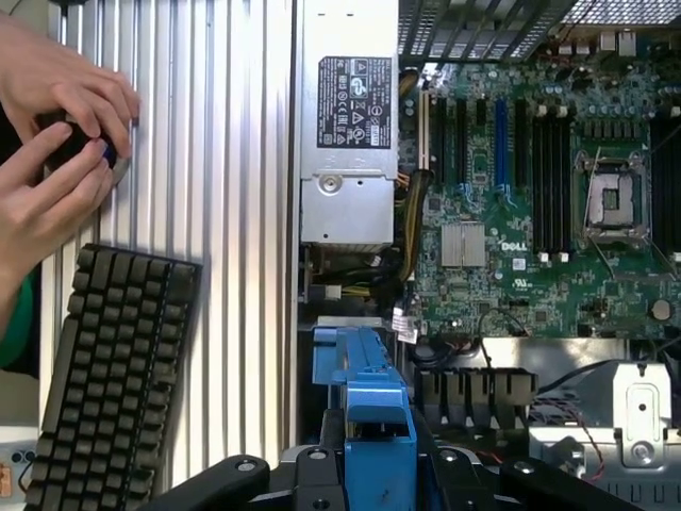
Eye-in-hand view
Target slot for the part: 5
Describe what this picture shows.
A robot gripper is over an open Dell computer with its circuit board exposed, while a person's hands handle a small dark object near a keyboard on a ridged metal surface.
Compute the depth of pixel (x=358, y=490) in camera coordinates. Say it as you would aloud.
Ten centimetres
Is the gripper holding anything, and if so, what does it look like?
A blue plastic-looking part
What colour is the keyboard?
Black
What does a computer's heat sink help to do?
Carry heat away from components
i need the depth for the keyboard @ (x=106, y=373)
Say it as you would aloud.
Forty-one centimetres
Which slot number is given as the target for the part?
The part should go in slot 5.
